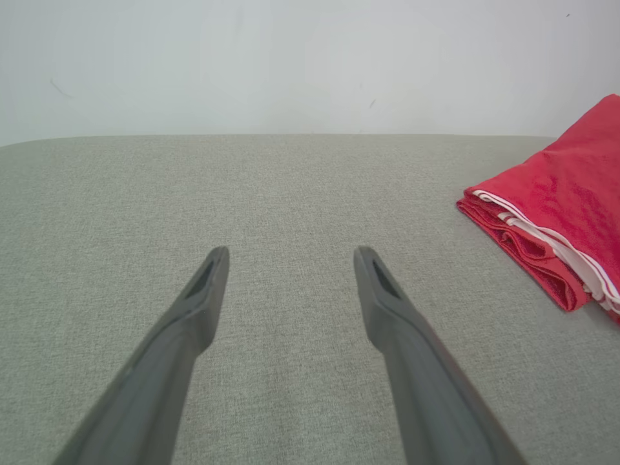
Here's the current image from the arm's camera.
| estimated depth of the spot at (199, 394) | 7.4 in |
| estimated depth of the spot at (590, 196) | 11.9 in |
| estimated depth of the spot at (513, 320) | 10.2 in |
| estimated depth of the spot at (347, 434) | 7.4 in |
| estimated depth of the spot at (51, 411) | 6.6 in |
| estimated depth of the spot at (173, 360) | 2.7 in |
